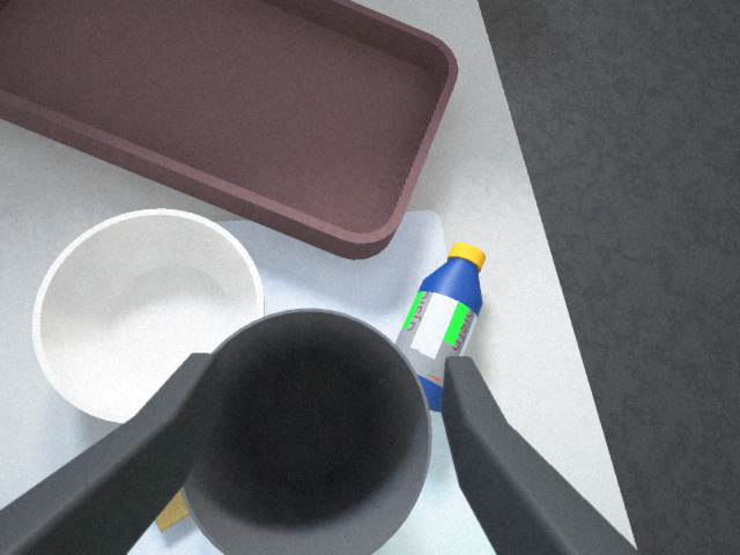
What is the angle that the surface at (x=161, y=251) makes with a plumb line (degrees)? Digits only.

47

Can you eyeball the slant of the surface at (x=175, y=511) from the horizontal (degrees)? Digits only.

0

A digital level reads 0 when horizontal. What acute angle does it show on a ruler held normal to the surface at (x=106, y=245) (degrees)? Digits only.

18

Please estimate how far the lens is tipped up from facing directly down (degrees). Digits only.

17

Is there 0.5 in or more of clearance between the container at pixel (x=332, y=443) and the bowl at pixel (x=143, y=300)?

no

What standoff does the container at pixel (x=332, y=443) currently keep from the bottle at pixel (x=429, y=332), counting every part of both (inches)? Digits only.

0.4

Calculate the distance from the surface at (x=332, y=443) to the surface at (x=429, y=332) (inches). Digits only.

4.6

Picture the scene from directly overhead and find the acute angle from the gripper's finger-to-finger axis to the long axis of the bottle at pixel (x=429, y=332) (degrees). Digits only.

66

